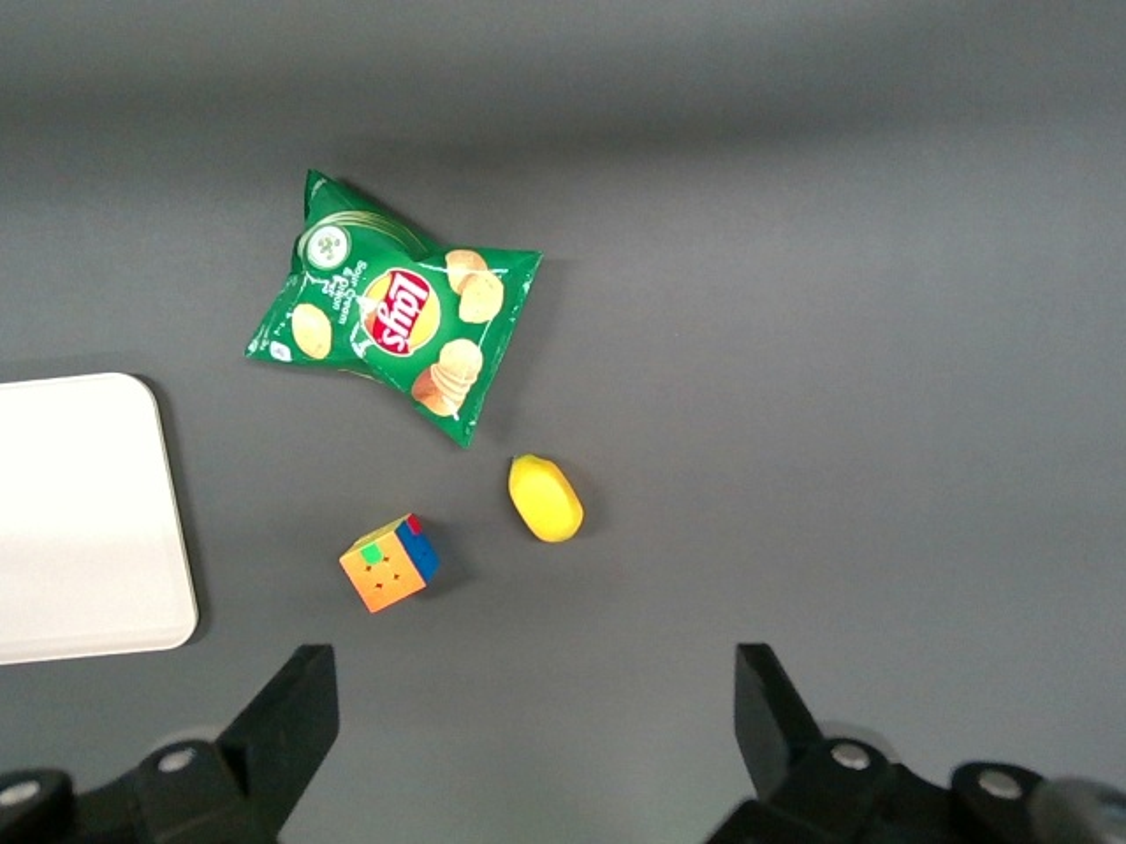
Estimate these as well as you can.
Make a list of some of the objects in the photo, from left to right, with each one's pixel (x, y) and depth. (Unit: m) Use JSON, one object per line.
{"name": "green chip bag", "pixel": [365, 292], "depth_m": 0.520}
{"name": "colorful puzzle cube", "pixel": [394, 561], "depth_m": 0.549}

